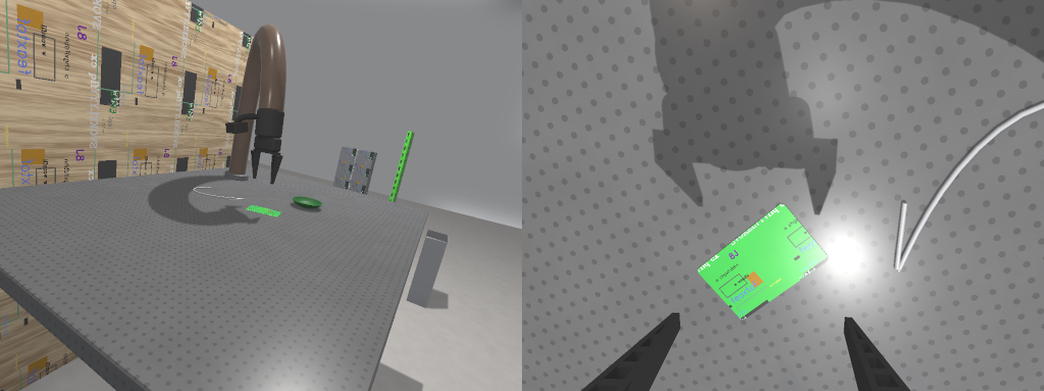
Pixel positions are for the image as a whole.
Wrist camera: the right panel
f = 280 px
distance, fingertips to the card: 7.8 centimetres
